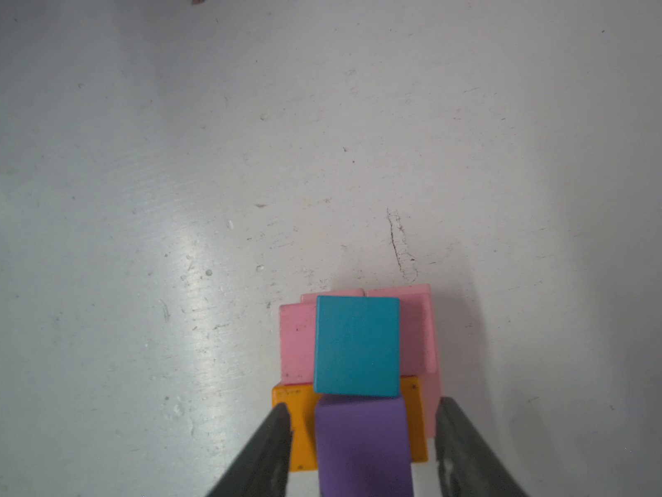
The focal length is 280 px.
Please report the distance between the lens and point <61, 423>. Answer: around 15.4 centimetres
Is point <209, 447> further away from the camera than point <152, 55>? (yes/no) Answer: no
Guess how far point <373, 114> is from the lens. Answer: around 16.8 centimetres
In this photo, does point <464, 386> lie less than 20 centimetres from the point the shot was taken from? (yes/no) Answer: yes
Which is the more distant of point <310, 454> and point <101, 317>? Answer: point <101, 317>
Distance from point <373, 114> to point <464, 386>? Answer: around 15.1 centimetres
